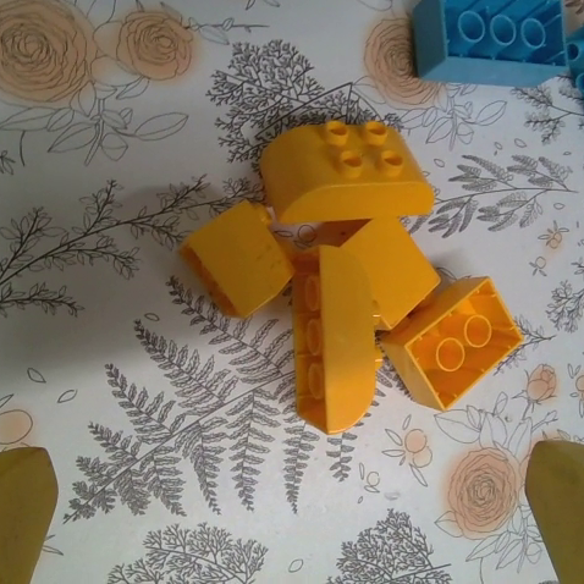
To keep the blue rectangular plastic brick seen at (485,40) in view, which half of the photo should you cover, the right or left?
left

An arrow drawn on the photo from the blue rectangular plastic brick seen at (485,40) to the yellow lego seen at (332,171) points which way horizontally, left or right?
left

